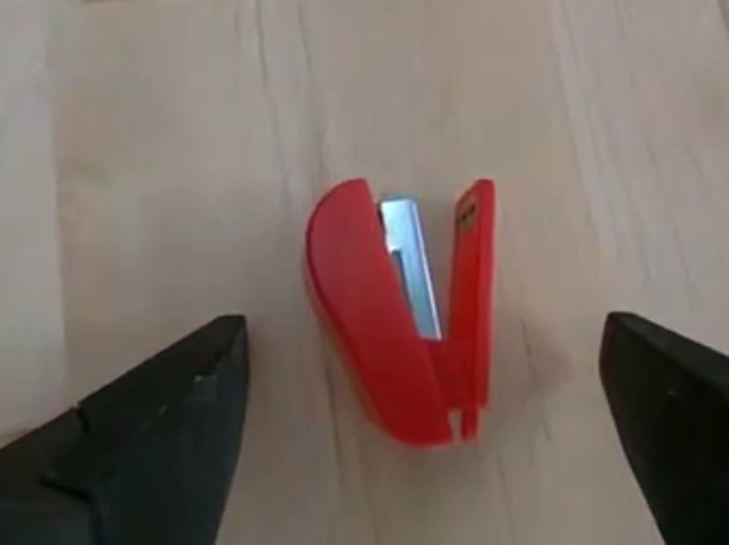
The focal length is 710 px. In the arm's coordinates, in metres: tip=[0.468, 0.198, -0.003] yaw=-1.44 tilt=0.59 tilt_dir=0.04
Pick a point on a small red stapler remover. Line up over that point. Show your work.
Small red stapler remover: pixel (416, 368)
Going straight down, the gripper lands at: (429, 343)
Gap right in the picture ~ -0.005 m
Gap up in the picture ~ -0.004 m
Picture right, in the arm's axes = (cos(yaw), sin(yaw)) = (cos(-1.44), sin(-1.44)) = (0.130, -0.991)
Picture up, in the arm's axes = (-sin(yaw), cos(yaw)) = (0.991, 0.130)
Move = gap right * picture right + gap up * picture up = -0.005 * (0.130, -0.991) + (-0.004) * (0.991, 0.130) = (-0.005, 0.004) m
New position = tip + move = (0.468, 0.198) + (-0.005, 0.004) = (0.463, 0.202) m
Distance to move = sqrt((-0.005)**2 + 0.004**2) = 0.006 m
Lined up to begin with (within 0.02 m)? 0.006 < 0.02, so yes
